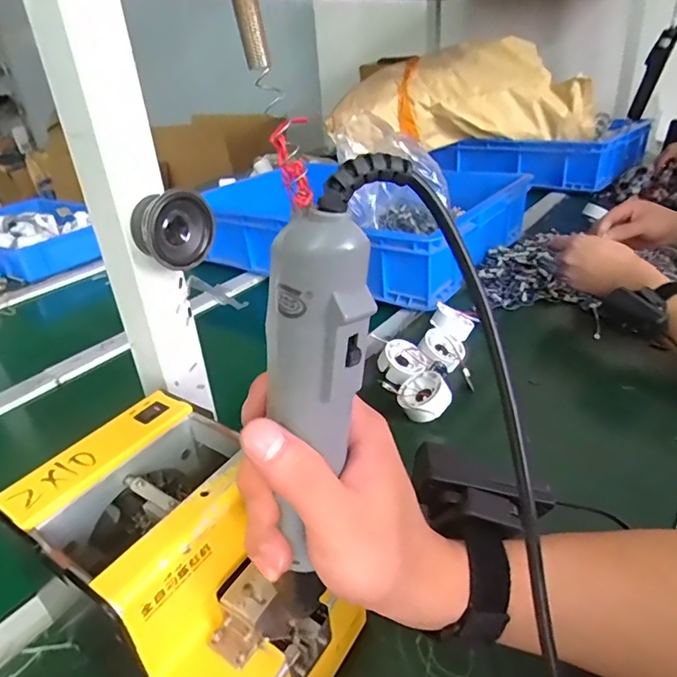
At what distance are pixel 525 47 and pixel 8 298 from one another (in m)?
1.302

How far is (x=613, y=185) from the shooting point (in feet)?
4.057

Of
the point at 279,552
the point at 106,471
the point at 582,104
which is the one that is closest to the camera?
the point at 279,552

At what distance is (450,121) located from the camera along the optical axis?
1280 millimetres

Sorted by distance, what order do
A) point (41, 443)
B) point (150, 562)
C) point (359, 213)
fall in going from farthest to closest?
point (41, 443), point (359, 213), point (150, 562)

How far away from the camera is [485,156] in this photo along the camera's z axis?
1299mm

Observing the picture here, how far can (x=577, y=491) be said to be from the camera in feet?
1.989

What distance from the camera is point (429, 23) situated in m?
1.814

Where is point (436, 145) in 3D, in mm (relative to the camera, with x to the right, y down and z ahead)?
(271, -533, 1363)

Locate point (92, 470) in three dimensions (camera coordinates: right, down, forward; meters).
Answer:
(-0.150, 0.080, 0.301)

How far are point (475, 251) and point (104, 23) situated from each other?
75.7 cm

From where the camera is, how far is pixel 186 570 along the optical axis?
258 mm

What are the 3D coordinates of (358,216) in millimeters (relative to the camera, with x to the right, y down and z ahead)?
(37, -223, 904)

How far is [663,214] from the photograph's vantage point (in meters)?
0.734

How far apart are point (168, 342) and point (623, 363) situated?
1.945 ft

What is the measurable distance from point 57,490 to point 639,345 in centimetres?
68.1

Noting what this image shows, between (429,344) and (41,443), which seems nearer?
(429,344)

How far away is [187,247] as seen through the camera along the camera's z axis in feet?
1.134

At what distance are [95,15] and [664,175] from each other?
125.1 cm

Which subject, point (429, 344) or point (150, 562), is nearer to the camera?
point (150, 562)

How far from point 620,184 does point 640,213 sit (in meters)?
0.584

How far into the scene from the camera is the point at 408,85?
1273 mm
